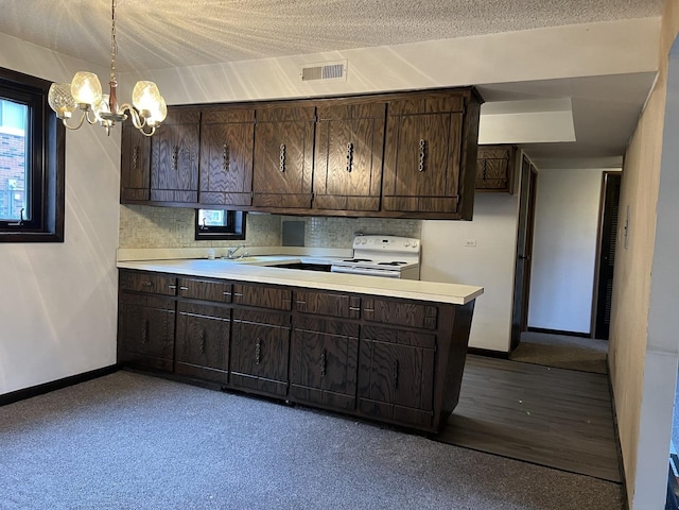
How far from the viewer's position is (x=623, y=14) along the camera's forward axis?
2.53 meters

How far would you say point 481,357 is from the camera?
5.17 meters

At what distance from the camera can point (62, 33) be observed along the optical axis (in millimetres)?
3160

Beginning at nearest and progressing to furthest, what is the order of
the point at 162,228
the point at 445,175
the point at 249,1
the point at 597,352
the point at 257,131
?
the point at 249,1, the point at 445,175, the point at 257,131, the point at 162,228, the point at 597,352

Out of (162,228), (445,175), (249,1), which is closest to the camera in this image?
(249,1)

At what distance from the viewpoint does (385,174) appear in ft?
10.8

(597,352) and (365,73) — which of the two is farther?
(597,352)

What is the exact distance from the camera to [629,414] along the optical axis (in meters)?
2.56

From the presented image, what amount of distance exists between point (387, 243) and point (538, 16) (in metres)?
3.20

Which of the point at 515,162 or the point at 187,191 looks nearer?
the point at 187,191

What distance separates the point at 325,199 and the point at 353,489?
1.89 m

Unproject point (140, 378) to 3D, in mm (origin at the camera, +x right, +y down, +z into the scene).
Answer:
(-1609, 1000, 3967)

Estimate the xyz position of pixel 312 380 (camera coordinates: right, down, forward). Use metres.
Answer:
(-0.19, 0.87, 3.39)

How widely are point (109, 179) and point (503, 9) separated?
3180mm

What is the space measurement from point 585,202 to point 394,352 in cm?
447

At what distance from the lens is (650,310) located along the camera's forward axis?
82.5 inches

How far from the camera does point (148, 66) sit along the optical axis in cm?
386

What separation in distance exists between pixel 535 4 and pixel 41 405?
12.7 feet

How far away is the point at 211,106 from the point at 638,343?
10.8ft

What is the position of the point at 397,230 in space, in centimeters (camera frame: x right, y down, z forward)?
(67, -29, 567)

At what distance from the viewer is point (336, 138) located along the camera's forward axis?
3441mm

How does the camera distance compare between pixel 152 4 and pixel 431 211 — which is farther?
pixel 431 211

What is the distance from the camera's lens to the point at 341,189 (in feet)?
11.3
